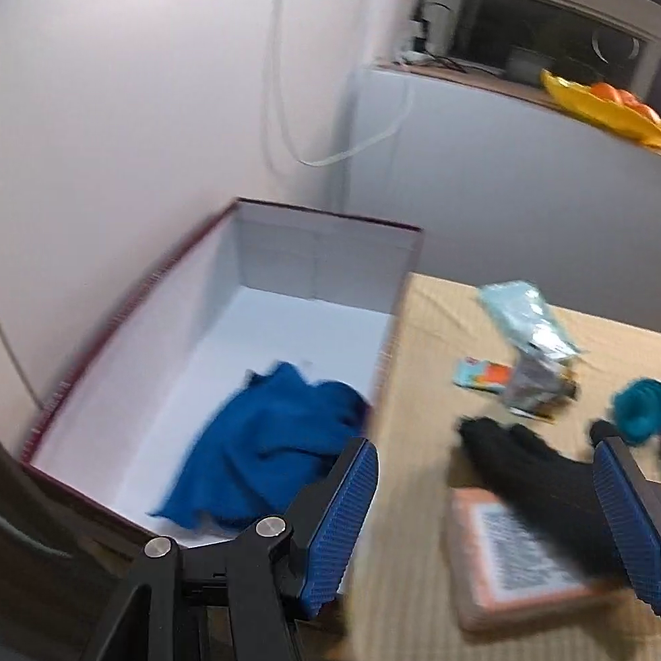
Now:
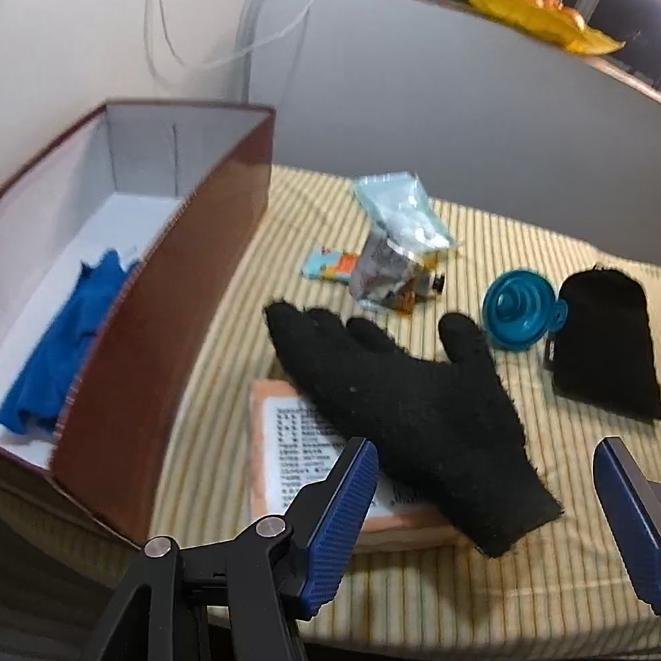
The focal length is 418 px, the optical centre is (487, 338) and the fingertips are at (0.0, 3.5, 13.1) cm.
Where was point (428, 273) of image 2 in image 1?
[566, 382]
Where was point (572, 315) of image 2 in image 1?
out of view
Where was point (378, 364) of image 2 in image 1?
[553, 469]
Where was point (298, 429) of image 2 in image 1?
[508, 529]
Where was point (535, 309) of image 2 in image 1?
[653, 410]
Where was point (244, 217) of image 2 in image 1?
[400, 332]
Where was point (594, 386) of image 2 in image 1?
out of view
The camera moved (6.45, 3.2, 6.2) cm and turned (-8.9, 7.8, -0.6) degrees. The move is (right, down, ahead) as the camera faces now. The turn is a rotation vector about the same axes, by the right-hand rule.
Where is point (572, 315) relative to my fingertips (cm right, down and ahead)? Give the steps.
In image 1: out of view, so can't triangulate
Depth ≈ 34.7 cm
Right of the camera = (x − centre x) × depth / focal length = (572 − 487) × 34.7 / 418 = 7.1 cm
Down from the camera = (y − centre y) × depth / focal length = (315 − 338) × 34.7 / 418 = -1.9 cm
Offset = (right, down, depth) − fingertips = (7.1, -1.9, 34.7) − (0.0, 3.5, 13.1) = (7.1, -5.4, 21.6) cm
Between the fingers? no
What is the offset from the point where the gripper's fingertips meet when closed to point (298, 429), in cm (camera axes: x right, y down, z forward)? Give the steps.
In image 1: (508, 529)
Lens distortion: too large to triangulate
Depth ≈ 17.3 cm
Right of the camera ≈ -8.6 cm
Down from the camera ≈ 4.1 cm
Offset = (right, down, depth) − fingertips = (-8.6, 4.1, 17.3) − (0.0, 3.5, 13.1) = (-8.6, 0.6, 4.2) cm
Between the fingers? no
